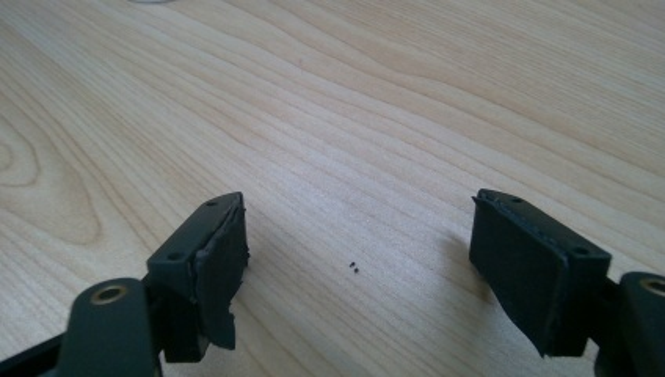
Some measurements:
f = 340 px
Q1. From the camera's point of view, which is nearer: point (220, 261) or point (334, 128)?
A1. Point (220, 261).

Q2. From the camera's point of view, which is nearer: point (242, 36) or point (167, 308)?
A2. Point (167, 308).

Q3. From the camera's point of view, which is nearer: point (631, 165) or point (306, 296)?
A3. Point (306, 296).

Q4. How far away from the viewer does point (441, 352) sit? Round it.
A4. 9 centimeters.

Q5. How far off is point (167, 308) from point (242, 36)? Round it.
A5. 13 centimeters.

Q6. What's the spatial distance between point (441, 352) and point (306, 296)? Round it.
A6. 4 centimeters.

